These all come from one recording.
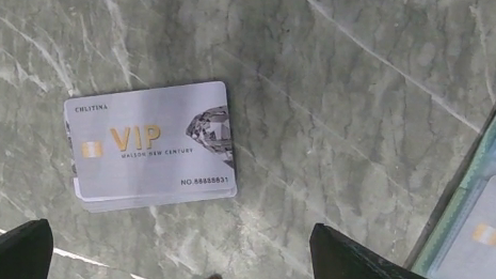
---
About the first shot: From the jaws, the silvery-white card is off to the left as seen in the photo.
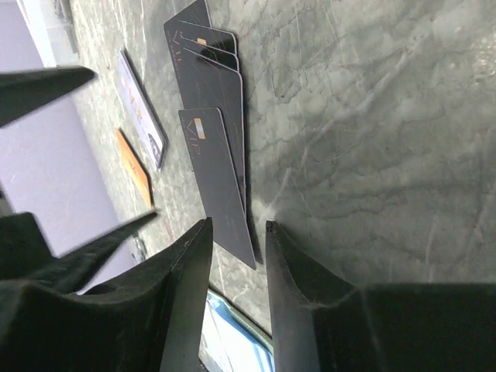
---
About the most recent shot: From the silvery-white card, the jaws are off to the right as seen in the photo.
